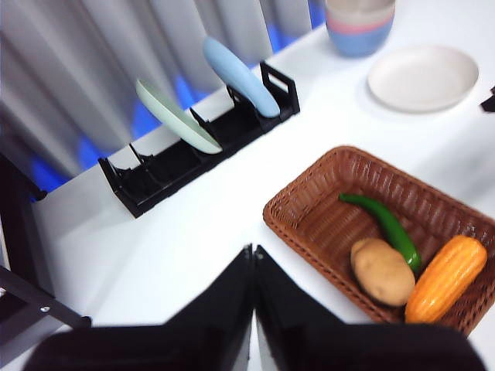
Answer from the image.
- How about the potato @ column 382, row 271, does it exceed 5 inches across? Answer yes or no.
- no
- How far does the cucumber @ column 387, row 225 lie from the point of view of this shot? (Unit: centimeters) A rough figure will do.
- ~50 centimeters
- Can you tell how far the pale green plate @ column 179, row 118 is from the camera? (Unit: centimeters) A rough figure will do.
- ~59 centimeters
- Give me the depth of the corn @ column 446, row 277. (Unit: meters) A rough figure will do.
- ~0.40 meters
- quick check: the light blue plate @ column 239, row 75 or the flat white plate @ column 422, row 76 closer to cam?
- the light blue plate
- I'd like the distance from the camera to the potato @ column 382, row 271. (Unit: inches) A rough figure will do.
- ~17 inches
